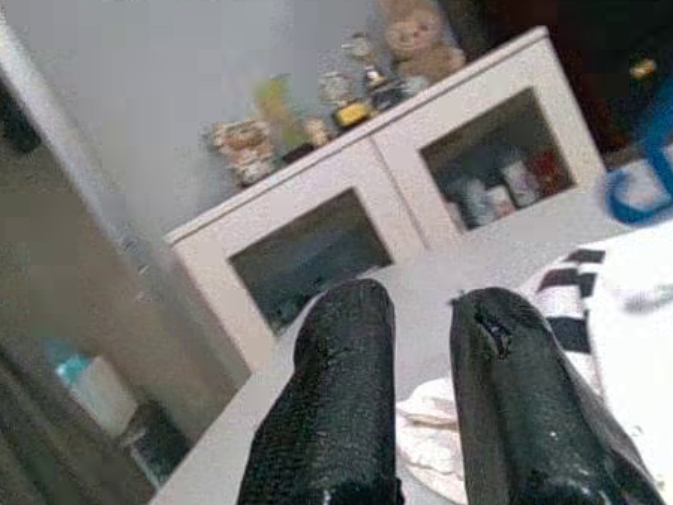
1. How far is the spot at pixel (x=236, y=403) from me, looking through this camera?
A: 969 millimeters
B: 636 millimeters
C: 418 millimeters
B
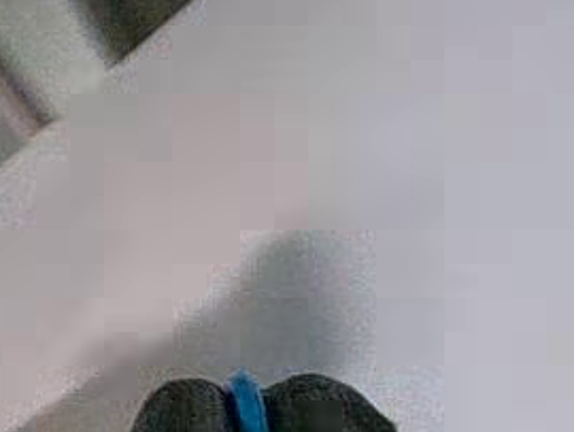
2. How far is the spot at pixel (x=326, y=352) from me, looking through this camera?
A: 397 millimeters
B: 265 millimeters
B
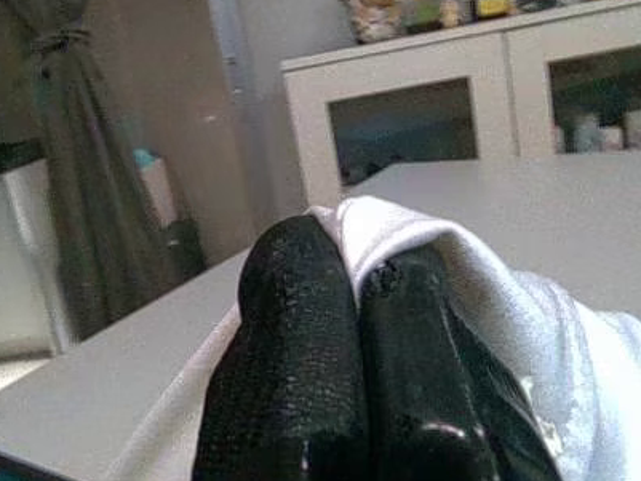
3. How far is the spot at pixel (x=259, y=278) from me, looking through this camera?
A: 31 millimeters
B: 49 millimeters
C: 20 millimeters
D: 77 millimeters
D
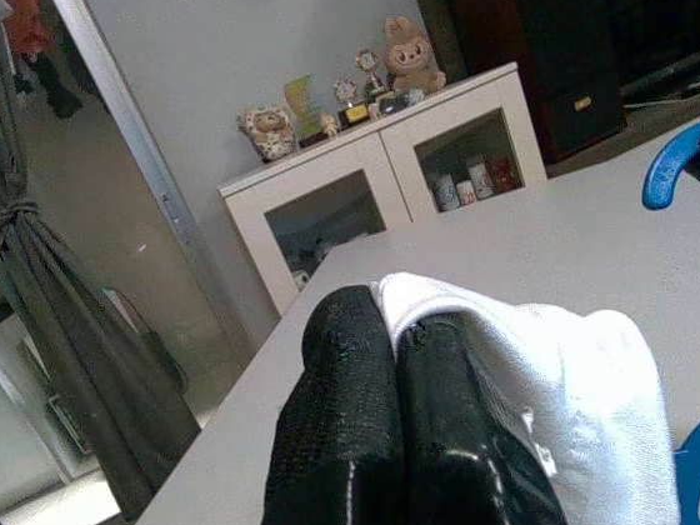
4. How far is the spot at pixel (x=86, y=370) from me, looking through this camera?
A: 630 millimeters
B: 1243 millimeters
B
